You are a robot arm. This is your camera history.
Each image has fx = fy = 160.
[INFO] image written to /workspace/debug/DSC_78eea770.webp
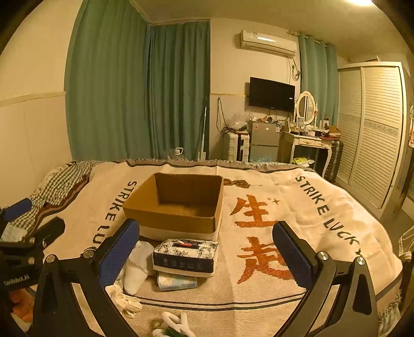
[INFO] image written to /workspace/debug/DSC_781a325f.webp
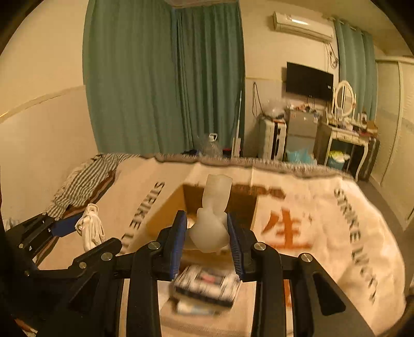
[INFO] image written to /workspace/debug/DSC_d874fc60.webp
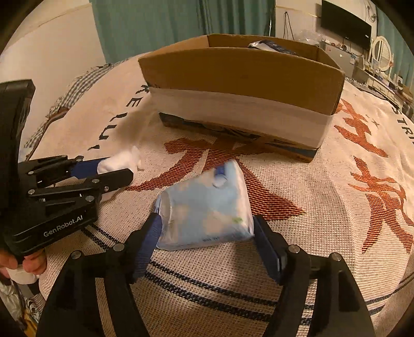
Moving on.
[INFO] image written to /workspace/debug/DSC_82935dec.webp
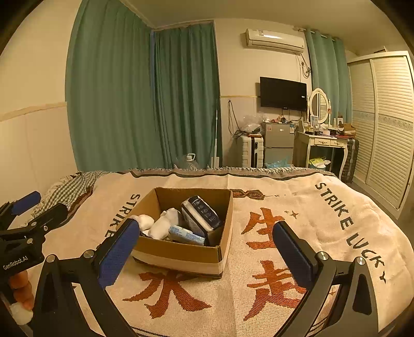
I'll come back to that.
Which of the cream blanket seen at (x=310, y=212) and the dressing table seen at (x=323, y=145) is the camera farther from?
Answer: the dressing table
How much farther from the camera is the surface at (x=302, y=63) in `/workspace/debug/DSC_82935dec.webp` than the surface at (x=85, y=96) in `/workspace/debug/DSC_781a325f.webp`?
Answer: 95.9 cm
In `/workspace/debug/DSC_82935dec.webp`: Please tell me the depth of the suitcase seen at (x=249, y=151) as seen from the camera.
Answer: about 180.3 cm
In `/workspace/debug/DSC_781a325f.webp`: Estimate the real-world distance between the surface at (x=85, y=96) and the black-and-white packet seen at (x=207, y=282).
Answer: about 105.3 cm
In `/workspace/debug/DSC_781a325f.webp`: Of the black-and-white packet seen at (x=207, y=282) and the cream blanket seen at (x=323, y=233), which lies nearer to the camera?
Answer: the black-and-white packet
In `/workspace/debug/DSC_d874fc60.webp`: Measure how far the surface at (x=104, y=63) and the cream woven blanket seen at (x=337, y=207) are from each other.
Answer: about 106.0 cm
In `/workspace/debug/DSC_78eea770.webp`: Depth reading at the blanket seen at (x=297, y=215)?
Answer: about 43.1 cm
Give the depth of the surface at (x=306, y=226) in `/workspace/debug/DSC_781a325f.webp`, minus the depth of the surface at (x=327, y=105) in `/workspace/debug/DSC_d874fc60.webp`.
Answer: 30.9 cm
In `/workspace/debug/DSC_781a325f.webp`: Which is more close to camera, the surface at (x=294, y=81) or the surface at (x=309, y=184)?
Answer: the surface at (x=309, y=184)
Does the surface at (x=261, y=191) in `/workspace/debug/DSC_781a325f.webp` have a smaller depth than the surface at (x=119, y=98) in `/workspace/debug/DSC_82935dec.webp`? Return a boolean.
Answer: true
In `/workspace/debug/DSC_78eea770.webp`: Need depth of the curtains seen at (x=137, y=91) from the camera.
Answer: about 171.2 cm
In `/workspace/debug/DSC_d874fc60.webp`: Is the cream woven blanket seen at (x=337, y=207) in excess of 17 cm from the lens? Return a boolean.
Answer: false
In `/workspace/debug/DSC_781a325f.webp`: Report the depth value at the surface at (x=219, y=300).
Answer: about 20.8 cm
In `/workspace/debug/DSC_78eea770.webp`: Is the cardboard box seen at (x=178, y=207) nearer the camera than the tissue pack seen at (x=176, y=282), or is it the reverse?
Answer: the tissue pack
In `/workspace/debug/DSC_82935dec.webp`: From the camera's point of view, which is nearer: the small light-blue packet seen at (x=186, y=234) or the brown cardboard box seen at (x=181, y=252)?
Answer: the brown cardboard box
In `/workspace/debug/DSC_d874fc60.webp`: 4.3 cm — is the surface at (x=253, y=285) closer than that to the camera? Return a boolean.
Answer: false
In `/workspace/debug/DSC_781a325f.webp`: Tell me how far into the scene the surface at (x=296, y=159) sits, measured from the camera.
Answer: about 145.6 cm
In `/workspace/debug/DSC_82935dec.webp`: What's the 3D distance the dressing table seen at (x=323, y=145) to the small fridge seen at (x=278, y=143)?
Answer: about 65.3 cm
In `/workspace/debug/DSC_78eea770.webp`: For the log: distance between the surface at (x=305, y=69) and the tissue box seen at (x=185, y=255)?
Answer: about 276.4 cm
